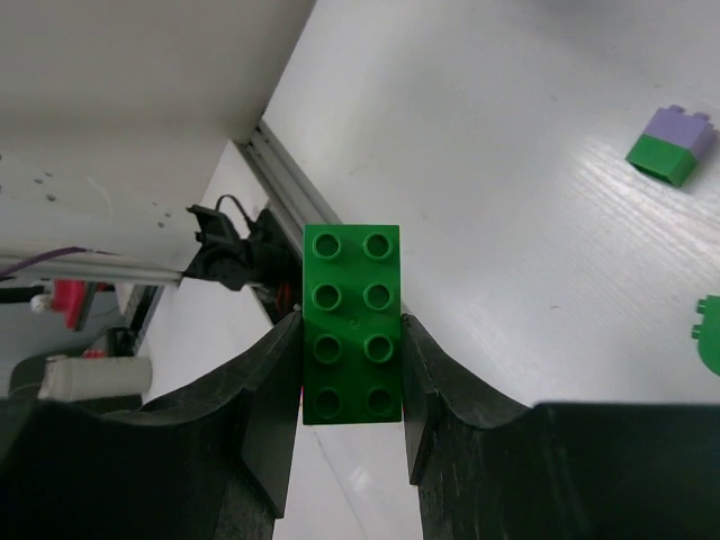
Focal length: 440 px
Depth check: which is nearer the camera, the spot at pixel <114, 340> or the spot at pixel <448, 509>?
the spot at pixel <448, 509>
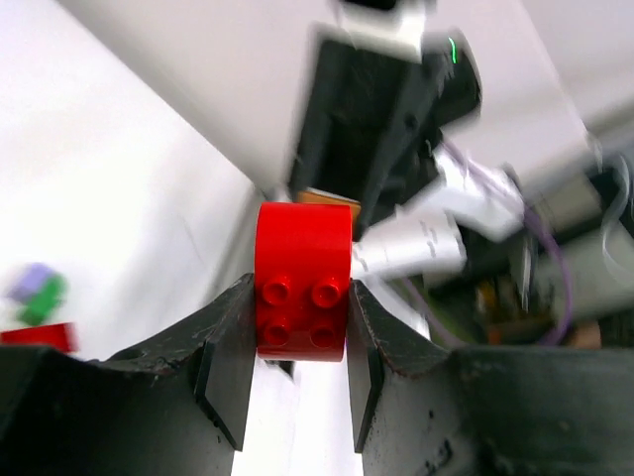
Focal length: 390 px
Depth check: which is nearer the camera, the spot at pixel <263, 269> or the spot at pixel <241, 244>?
the spot at pixel <263, 269>
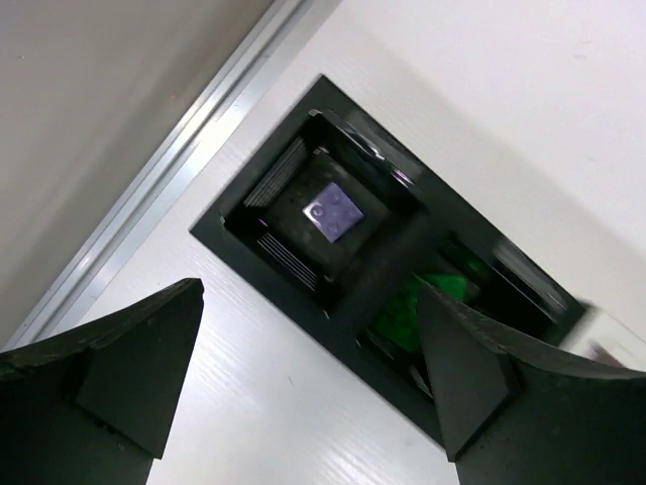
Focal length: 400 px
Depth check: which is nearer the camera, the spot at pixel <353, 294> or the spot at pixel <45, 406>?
the spot at pixel <45, 406>
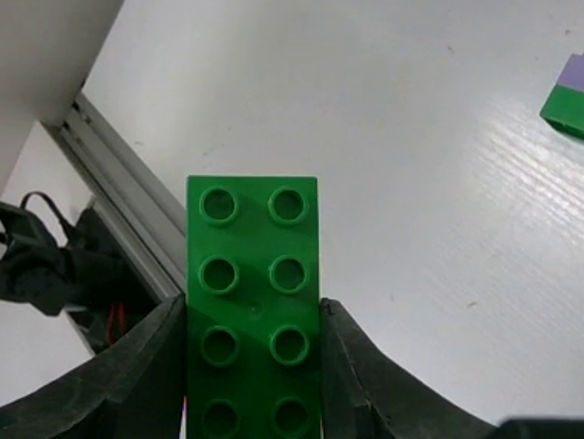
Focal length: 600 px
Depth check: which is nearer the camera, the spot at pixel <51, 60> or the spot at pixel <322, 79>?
the spot at pixel <322, 79>
